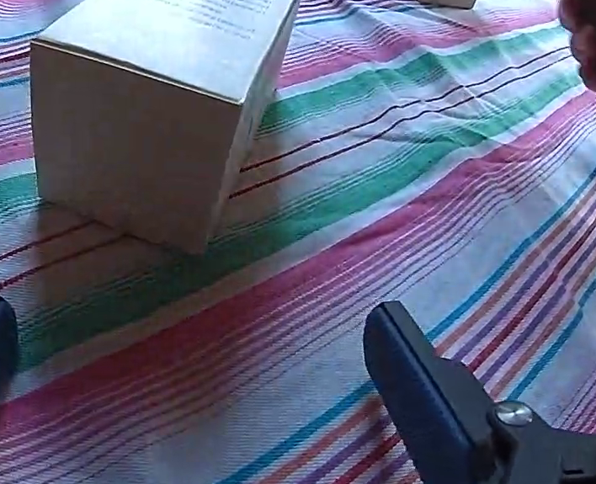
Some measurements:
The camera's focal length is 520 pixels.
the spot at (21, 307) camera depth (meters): 0.108
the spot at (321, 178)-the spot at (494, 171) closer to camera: spot at (321, 178)
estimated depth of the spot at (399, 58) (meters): 0.236
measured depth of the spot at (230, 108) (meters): 0.099
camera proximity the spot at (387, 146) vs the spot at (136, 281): spot at (136, 281)
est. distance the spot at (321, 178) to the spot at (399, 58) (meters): 0.105
